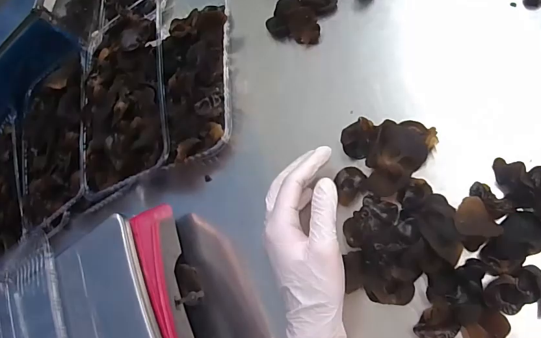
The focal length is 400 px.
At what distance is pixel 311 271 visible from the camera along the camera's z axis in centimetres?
27.7

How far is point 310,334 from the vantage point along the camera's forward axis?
277 mm

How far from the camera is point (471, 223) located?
279mm

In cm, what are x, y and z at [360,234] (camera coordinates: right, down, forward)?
(7.3, 5.3, 31.5)

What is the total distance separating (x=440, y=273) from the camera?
0.934 ft

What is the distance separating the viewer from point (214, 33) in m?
0.45

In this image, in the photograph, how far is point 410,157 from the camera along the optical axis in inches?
12.77

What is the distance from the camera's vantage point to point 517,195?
28.1cm

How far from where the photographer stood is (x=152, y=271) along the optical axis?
1.074 ft

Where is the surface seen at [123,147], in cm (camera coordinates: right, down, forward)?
(-15.8, -2.7, 40.6)

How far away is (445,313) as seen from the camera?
11.06 inches
